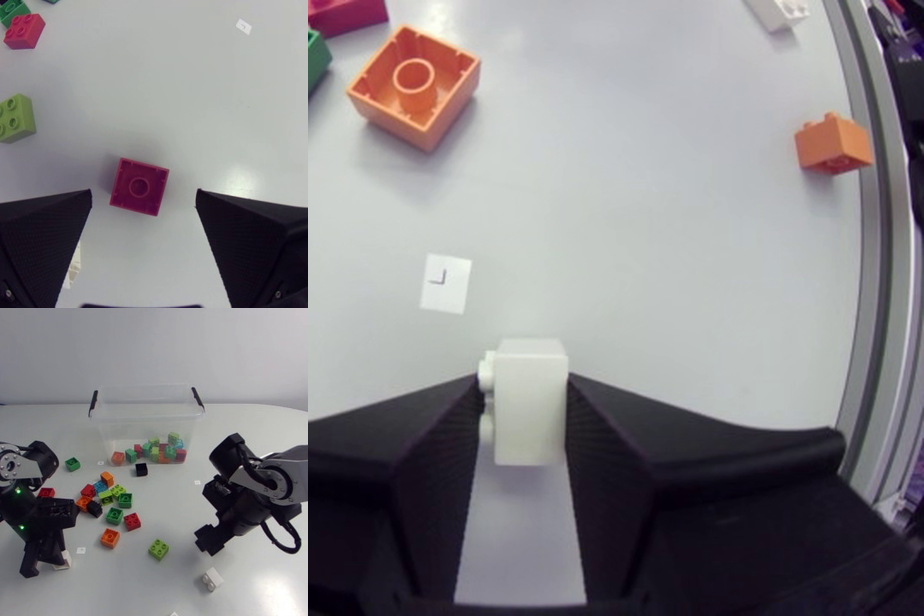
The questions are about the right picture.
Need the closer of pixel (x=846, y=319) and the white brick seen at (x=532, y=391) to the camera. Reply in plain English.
I'd say the white brick seen at (x=532, y=391).

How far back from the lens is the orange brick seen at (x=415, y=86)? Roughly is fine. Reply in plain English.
The camera is 10 cm from the orange brick seen at (x=415, y=86).

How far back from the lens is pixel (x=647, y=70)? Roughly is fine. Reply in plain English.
The depth is 14 cm.

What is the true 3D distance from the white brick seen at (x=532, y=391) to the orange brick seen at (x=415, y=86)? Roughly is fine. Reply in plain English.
Just about 10 cm.

